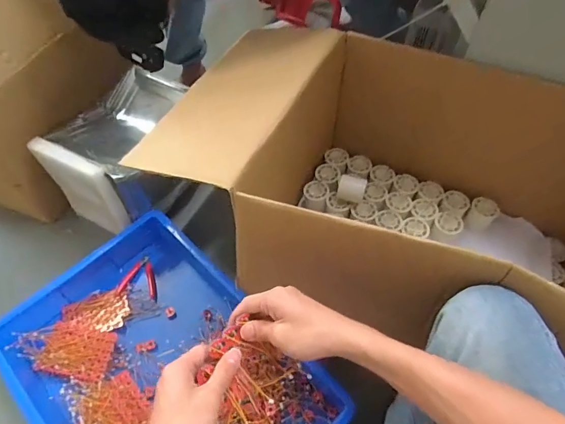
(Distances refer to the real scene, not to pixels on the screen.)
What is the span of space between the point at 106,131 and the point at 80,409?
59.5 centimetres

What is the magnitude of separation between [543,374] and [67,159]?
0.83m

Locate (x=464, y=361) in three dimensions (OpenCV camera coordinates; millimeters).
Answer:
(185, 152, 391)

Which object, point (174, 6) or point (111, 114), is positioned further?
point (174, 6)

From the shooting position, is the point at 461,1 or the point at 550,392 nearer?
the point at 550,392

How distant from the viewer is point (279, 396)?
2.418ft

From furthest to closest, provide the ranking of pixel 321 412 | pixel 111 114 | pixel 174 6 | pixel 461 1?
pixel 174 6
pixel 111 114
pixel 321 412
pixel 461 1

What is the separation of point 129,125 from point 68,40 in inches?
8.39

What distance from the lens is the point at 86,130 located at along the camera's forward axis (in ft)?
3.00

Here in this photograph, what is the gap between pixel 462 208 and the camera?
822 millimetres

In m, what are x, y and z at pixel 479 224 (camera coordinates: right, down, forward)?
(0.427, 0.027, 0.835)

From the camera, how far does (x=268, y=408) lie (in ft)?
2.38

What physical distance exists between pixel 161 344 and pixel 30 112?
22.91 inches

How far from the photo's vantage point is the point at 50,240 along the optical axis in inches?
42.31

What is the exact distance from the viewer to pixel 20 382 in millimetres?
718

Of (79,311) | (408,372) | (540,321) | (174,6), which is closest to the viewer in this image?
(408,372)

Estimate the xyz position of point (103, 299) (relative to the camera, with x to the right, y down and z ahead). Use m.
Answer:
(-0.399, 0.195, 0.862)

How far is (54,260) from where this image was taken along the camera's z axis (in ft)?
3.55

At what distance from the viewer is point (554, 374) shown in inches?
14.87

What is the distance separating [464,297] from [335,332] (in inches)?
6.28

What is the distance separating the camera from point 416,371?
1.133 ft

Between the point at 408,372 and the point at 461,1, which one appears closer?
the point at 408,372

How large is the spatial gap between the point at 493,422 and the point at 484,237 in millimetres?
588
